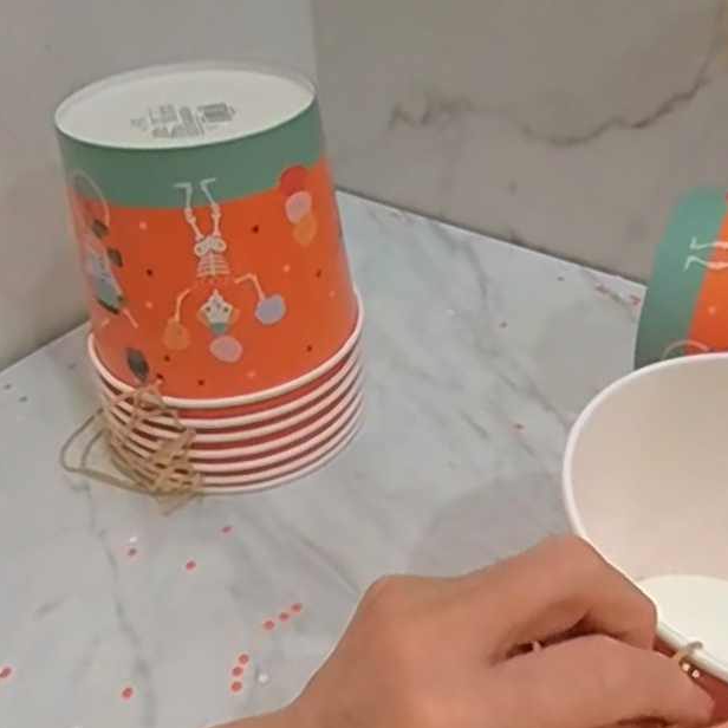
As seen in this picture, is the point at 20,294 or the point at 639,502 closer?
the point at 639,502

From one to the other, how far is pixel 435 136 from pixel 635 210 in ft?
0.588

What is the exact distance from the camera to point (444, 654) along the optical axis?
0.209m

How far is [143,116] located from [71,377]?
0.217 meters

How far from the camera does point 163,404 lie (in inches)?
17.06

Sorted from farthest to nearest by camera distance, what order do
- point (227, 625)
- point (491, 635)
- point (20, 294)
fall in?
1. point (20, 294)
2. point (227, 625)
3. point (491, 635)

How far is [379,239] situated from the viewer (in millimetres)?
700

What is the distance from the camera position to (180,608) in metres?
0.412

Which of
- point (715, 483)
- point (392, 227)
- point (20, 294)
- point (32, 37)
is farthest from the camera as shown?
point (392, 227)

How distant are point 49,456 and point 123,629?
0.469 feet

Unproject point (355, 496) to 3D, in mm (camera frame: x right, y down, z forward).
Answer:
(-5, 78, 472)

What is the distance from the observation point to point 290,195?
1.308 feet

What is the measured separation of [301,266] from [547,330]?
238 mm

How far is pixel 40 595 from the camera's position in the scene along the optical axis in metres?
0.419

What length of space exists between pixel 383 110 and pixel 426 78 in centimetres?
5.3

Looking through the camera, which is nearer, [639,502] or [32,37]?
[639,502]

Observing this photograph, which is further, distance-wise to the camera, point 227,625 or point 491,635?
point 227,625

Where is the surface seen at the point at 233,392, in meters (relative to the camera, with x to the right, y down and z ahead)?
(-0.069, 0.015, 0.429)

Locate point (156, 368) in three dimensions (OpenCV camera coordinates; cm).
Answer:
(-10.9, 0.2, 42.6)

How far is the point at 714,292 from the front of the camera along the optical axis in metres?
0.414

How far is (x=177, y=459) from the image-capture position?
17.69 inches

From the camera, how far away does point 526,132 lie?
2.079 feet

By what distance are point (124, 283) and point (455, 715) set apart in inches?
11.09
